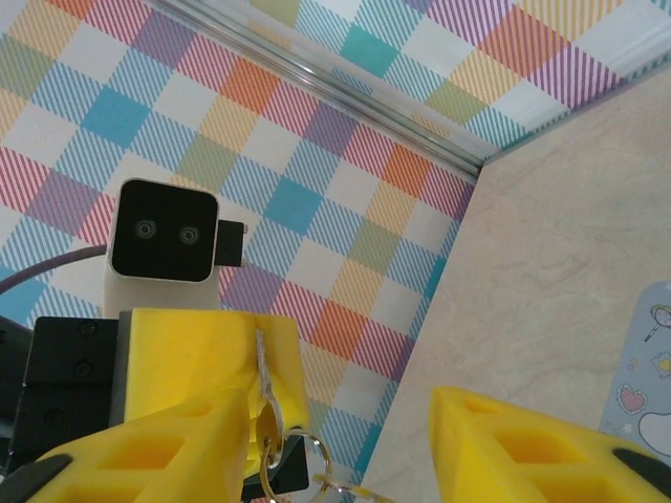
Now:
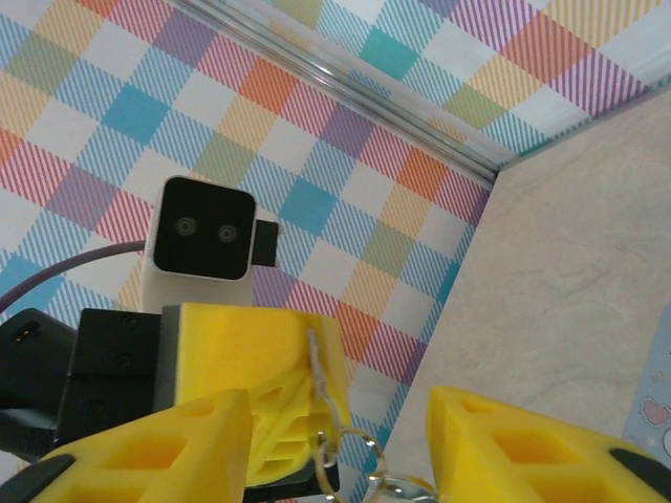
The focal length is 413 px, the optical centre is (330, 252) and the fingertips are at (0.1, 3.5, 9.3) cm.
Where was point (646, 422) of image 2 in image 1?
[623, 409]
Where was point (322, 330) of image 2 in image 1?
[271, 331]
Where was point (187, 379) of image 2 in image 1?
[137, 386]
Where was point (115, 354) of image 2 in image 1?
[74, 362]
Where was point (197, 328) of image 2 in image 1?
[147, 333]
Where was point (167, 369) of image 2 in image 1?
[121, 375]
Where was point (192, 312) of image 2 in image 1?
[141, 318]
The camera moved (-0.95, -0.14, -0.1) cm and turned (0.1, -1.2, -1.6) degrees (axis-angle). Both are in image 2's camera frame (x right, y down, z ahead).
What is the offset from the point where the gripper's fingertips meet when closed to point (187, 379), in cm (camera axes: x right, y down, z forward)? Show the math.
Match in image 1: (137, 386)
Lens distortion: small
With the camera's turn undone = (137, 386) rotated by (-0.1, 1.2, 1.6) degrees = (144, 380)
Shift in x = 144 - 187 = -43 px
Pixels from centre = 144 - 330 = -186 px
Depth = (focal length * move right - pixels from centre * move ahead) / shift = (413 * (-0.95) - (-186) * (-0.1)) / (-43) = (-392.35 - 18.6) / (-43) = -410.95 / (-43) = 9.6 cm
Right of the camera = (x - centre x) * depth / focal length = (187 - 330) * 9.6 / 413 = -3.3 cm
Down from the camera = (y - centre y) * depth / focal length = (379 - 252) * 9.6 / 413 = 3.0 cm
Offset = (right, down, depth) - fingertips = (-3.3, 3.0, 9.6) - (0.1, 3.5, 9.3) = (-3.4, -0.5, 0.3) cm
Would closing now pinch that exact spot? maybe
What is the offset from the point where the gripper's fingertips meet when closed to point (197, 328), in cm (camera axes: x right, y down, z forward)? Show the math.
Match in image 1: (147, 333)
Lens distortion: small
With the camera's turn undone = (147, 333) rotated by (-0.1, 1.2, 1.6) degrees = (155, 328)
Shift in x = 155 - 197 = -42 px
Pixels from centre = 155 - 330 = -175 px
Depth = (focal length * move right - pixels from centre * move ahead) / shift = (413 * (-0.95) - (-175) * (-0.1)) / (-42) = (-392.35 - 17.5) / (-42) = -409.85 / (-42) = 9.8 cm
Right of the camera = (x - centre x) * depth / focal length = (197 - 330) * 9.8 / 413 = -3.2 cm
Down from the camera = (y - centre y) * depth / focal length = (328 - 252) * 9.8 / 413 = 1.8 cm
Offset = (right, down, depth) - fingertips = (-3.2, 1.8, 9.8) - (0.1, 3.5, 9.3) = (-3.3, -1.7, 0.5) cm
Would closing now pinch that exact spot? maybe
